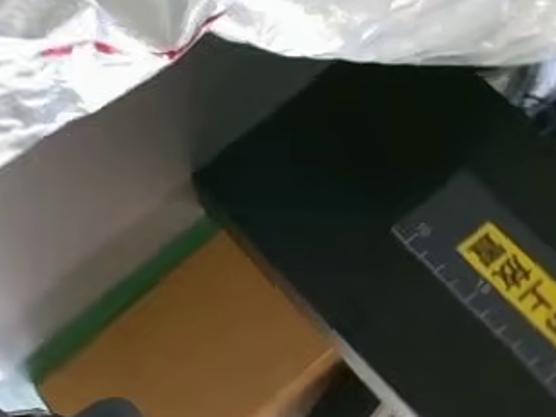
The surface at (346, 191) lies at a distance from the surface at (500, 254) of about eight centimetres.
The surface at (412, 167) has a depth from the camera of thirty-nine centimetres.
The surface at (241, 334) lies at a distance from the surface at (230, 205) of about thirteen centimetres.
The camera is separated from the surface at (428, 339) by thirty-five centimetres.
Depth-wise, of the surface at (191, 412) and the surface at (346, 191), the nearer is the surface at (346, 191).
